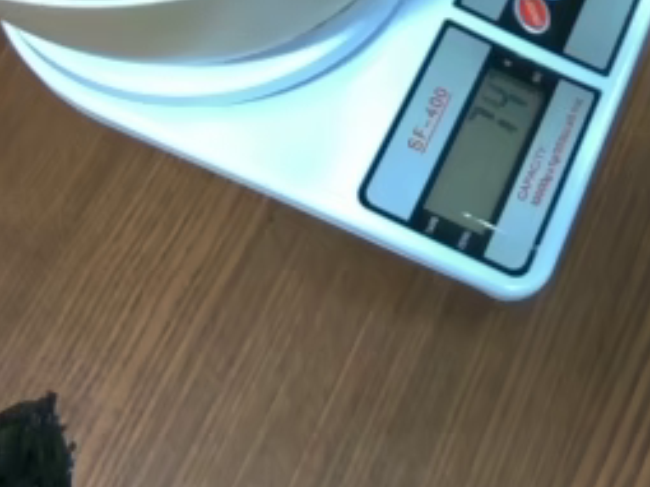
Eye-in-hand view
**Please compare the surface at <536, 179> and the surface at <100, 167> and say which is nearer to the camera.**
surface at <536, 179>

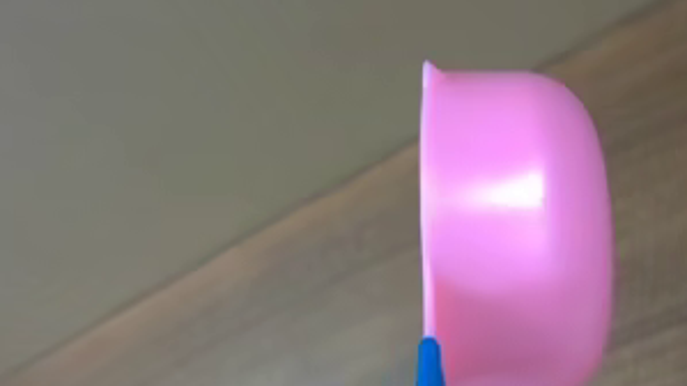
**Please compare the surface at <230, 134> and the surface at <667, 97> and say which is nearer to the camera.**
surface at <667, 97>

